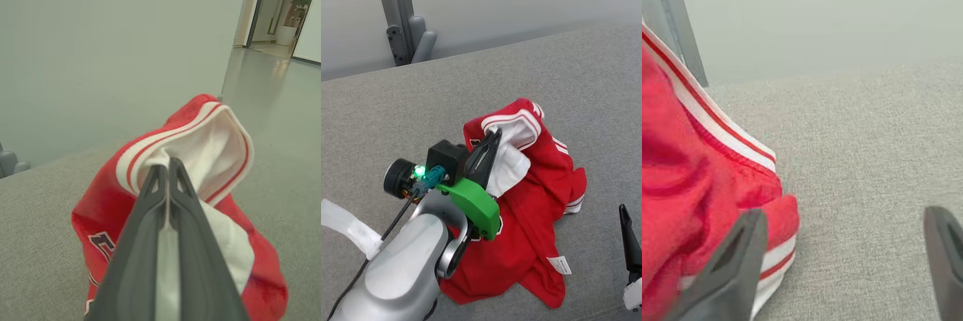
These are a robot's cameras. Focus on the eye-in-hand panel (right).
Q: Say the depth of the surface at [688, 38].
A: Around 0.741 metres
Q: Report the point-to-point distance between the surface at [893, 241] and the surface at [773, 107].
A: Around 0.203 metres
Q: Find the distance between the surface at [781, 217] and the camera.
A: Around 0.201 metres
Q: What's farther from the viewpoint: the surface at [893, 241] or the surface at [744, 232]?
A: The surface at [893, 241]
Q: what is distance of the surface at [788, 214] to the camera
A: Around 0.206 metres
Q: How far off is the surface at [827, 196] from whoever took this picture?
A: Around 0.258 metres
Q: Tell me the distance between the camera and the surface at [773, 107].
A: Around 0.381 metres
